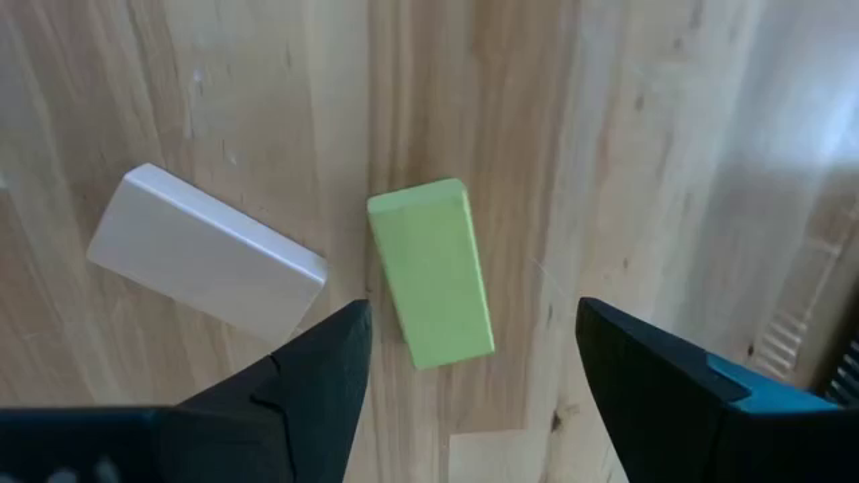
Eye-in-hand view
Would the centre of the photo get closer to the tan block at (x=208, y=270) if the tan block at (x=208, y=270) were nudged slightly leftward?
no

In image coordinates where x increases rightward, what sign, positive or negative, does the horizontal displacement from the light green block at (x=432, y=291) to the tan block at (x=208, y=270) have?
negative

